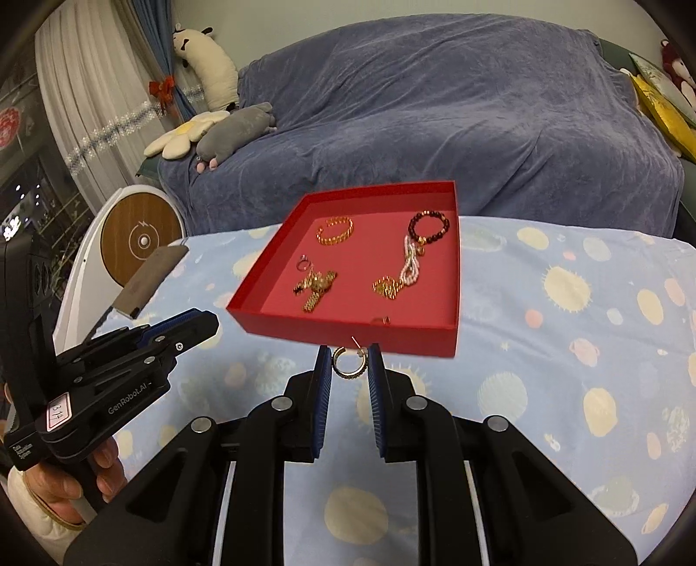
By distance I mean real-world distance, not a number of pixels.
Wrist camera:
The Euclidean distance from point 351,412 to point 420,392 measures 61 mm.
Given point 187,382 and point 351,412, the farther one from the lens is point 187,382.
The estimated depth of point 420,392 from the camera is 207 mm.
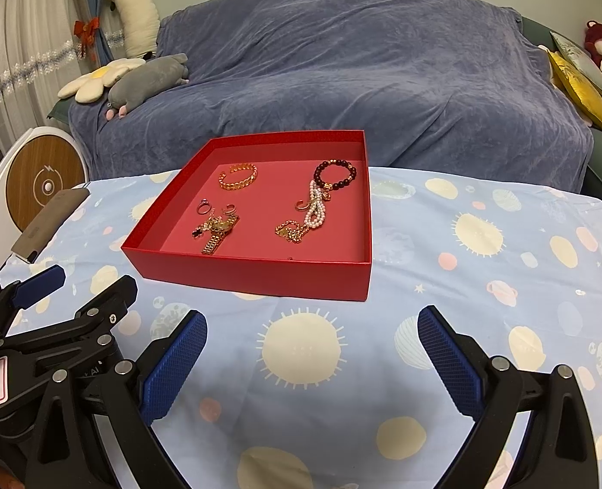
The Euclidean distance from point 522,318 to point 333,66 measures 1025 mm.
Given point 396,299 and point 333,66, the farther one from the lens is point 333,66.
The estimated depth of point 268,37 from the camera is 896 mm.
